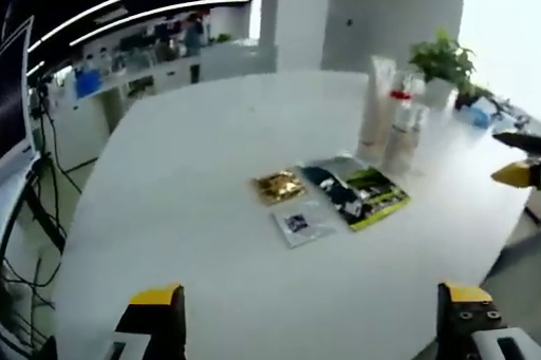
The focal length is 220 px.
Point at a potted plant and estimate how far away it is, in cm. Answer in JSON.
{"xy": [443, 61], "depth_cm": 73.6}
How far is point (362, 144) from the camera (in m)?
0.388
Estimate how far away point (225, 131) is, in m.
0.468
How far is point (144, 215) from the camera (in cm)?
26.0
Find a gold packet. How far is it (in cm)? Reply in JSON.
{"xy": [280, 186], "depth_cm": 32.6}
